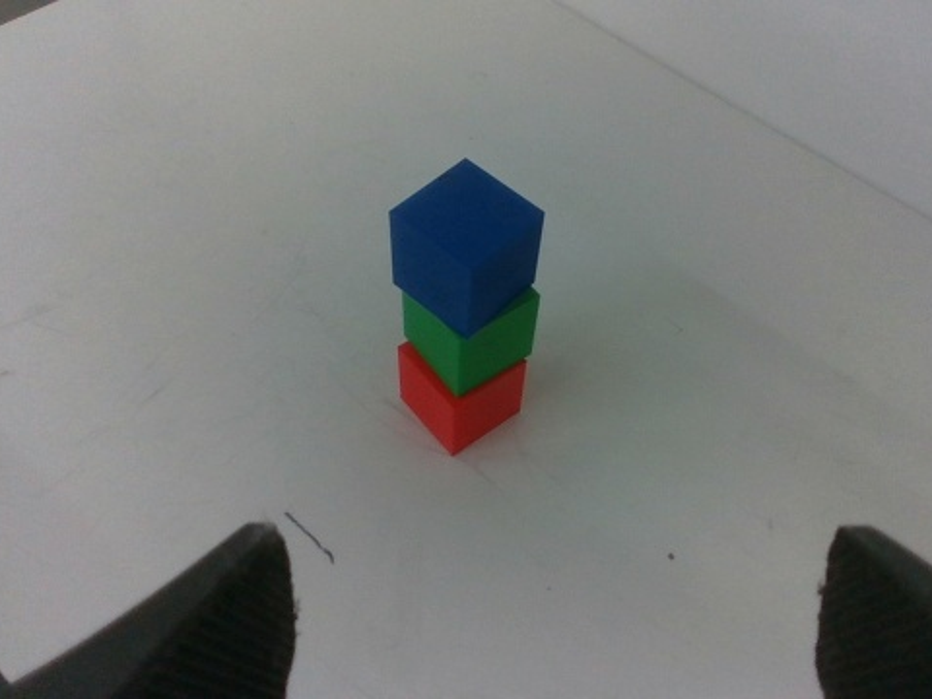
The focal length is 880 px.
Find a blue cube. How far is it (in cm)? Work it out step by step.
Pixel: (465, 224)
Endpoints: (406, 200), (523, 290)
Apparent span = sqrt((523 - 406)**2 + (290 - 200)**2) = 148 px
True span ~ 6.9 cm
Distance = focal length * true span / apparent span = 880 * 6.9 / 148 = 41.0 cm
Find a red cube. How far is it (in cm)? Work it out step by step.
Pixel: (461, 418)
Endpoints: (400, 393), (519, 411)
Apparent span = sqrt((519 - 400)**2 + (411 - 393)**2) = 120 px
True span ~ 6.9 cm
Distance = focal length * true span / apparent span = 880 * 6.9 / 120 = 50.6 cm
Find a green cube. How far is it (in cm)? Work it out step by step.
Pixel: (468, 360)
Endpoints: (412, 345), (532, 339)
Apparent span = sqrt((532 - 412)**2 + (345 - 339)**2) = 120 px
True span ~ 6.2 cm
Distance = focal length * true span / apparent span = 880 * 6.2 / 120 = 45.5 cm
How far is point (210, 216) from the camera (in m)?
0.575
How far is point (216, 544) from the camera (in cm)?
45.3
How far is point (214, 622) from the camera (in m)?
0.090
